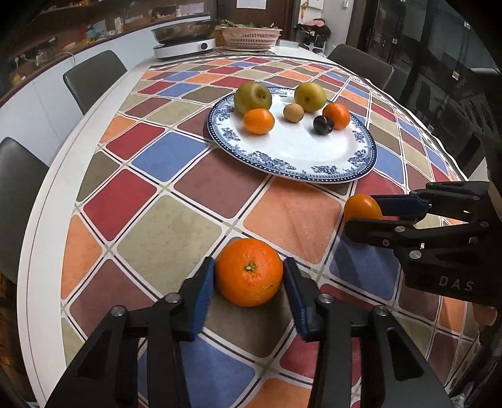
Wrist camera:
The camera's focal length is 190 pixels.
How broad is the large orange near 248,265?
0.038 metres.
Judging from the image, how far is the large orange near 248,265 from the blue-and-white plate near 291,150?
0.144 metres.
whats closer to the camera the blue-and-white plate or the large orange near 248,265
The large orange.
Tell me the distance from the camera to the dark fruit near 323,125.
0.207 metres.
